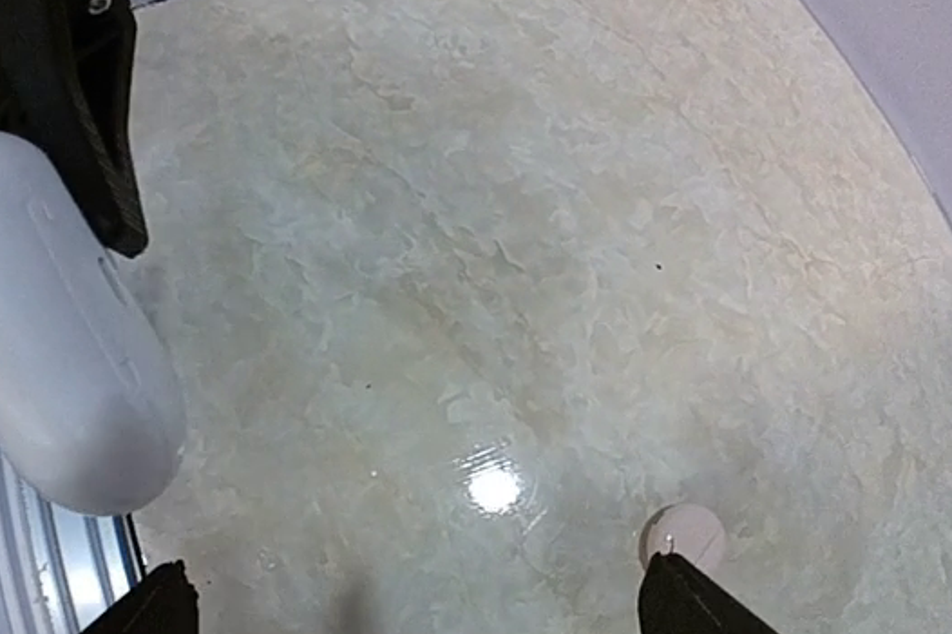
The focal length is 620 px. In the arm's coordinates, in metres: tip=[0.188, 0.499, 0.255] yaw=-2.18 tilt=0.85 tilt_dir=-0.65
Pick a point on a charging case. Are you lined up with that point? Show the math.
Charging case: pixel (57, 355)
Where the gripper would land, going straight down: (399, 559)
Offset right in the picture ~ -0.050 m
Offset up in the picture ~ 0.032 m
Picture right, in the arm's axes = (cos(yaw), sin(yaw)) = (cos(-2.18), sin(-2.18)) = (-0.572, -0.820)
Picture up, in the arm's axes = (-sin(yaw), cos(yaw)) = (0.820, -0.572)
Move = offset right * picture right + offset up * picture up = -0.050 * (-0.572, -0.820) + 0.032 * (0.820, -0.572) = (0.055, 0.023) m
Goal = tip + move = (0.188, 0.499) + (0.055, 0.023) = (0.243, 0.522) m
Length of the move = sqrt(0.055**2 + 0.023**2) = 0.060 m
Lined up (within 0.02 m)? 0.060 >= 0.02, so no
